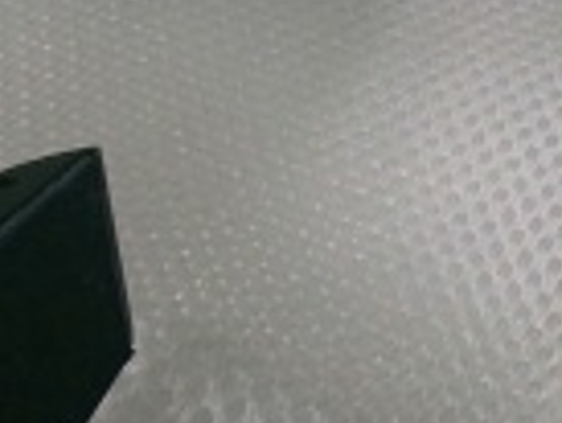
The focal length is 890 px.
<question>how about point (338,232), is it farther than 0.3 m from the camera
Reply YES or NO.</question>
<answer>NO</answer>
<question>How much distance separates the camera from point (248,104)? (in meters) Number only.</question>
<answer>0.164</answer>
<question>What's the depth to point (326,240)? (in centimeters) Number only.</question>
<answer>14.6</answer>
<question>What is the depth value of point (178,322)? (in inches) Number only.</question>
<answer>5.0</answer>
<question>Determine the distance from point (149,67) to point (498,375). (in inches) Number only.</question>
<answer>3.3</answer>
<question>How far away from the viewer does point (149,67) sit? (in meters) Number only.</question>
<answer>0.169</answer>
